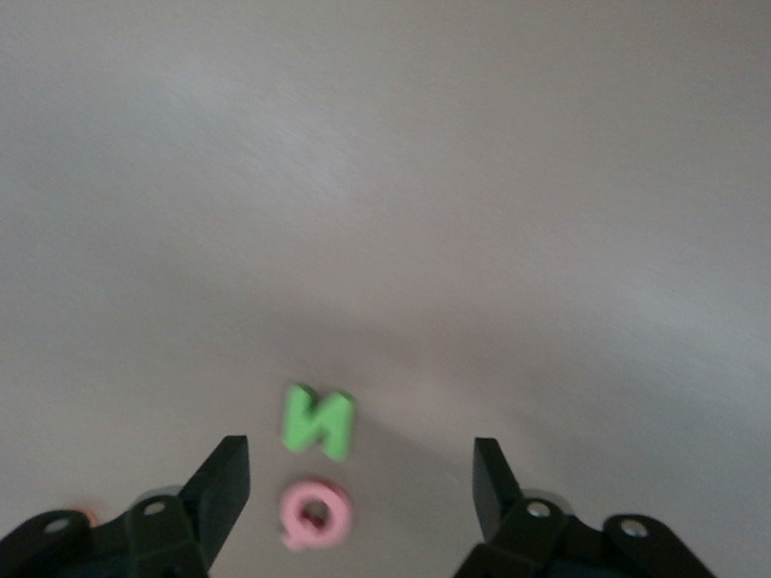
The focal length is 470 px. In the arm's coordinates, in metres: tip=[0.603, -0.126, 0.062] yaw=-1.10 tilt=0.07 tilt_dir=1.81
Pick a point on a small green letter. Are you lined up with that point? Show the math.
Small green letter: at (311, 422)
Spot straight below the gripper: (378, 410)
Offset right in the picture ≈ -0.032 m
Offset up in the picture ≈ -0.004 m
Picture right, in the arm's axes = (cos(yaw), sin(yaw)) = (cos(-1.10), sin(-1.10)) = (0.454, -0.891)
Picture up, in the arm's axes = (-sin(yaw), cos(yaw)) = (0.891, 0.454)
Move = offset right · picture right + offset up · picture up = -0.032 · (0.454, -0.891) + (-0.004) · (0.891, 0.454) = (-0.018, 0.027) m
New position = tip + move = (0.603, -0.126) + (-0.018, 0.027) = (0.585, -0.099) m
Distance to move = √((-0.018)² + 0.027²) = 0.032 m
Lined up (within 0.02 m)? 0.032 ≥ 0.02, so no
